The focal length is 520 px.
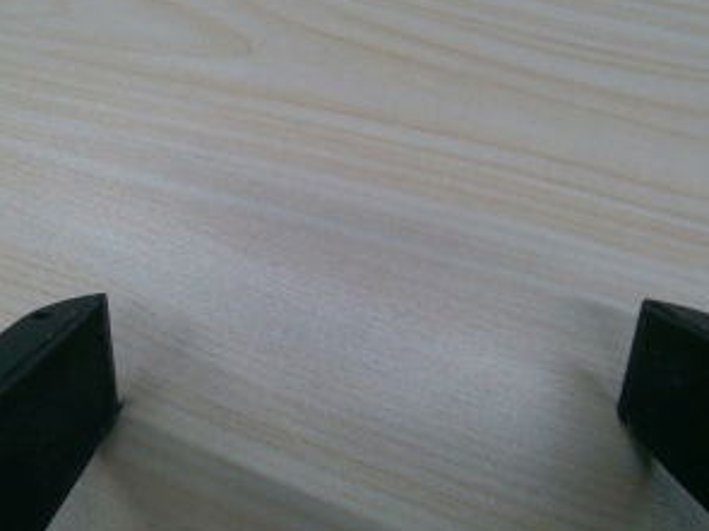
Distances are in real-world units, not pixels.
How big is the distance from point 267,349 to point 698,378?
0.071 m

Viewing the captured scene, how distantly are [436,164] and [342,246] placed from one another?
3.2cm

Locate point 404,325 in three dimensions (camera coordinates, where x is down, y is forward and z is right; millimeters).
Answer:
(12, 109, 10)

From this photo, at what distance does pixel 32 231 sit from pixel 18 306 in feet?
0.059

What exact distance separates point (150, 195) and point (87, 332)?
5.7 centimetres

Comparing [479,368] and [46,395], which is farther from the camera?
[479,368]

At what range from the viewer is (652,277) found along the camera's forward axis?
118 mm

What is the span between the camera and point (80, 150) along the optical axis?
0.122m

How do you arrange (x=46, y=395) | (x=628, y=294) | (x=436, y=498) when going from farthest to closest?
(x=628, y=294) → (x=436, y=498) → (x=46, y=395)

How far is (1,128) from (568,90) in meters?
0.145

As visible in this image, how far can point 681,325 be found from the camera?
77 mm

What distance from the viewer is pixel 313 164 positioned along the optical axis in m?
0.125

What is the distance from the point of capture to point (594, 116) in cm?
13.7

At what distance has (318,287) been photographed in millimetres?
111

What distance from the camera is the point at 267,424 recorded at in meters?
0.097

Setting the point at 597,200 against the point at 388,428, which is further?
the point at 597,200

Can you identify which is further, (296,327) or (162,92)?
(162,92)

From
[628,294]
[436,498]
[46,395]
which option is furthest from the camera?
[628,294]

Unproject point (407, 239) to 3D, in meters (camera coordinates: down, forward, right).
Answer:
(-0.006, 0.117, 0.011)

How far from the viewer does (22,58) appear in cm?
13.4

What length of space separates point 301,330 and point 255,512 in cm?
3.5

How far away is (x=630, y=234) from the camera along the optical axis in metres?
0.123

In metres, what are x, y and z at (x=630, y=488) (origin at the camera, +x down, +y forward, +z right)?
(0.041, 0.098, 0.050)
